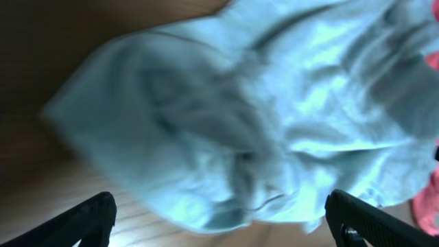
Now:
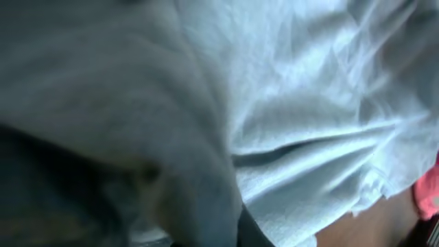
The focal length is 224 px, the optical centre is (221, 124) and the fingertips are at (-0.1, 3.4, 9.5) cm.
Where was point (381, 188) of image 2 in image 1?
[376, 198]
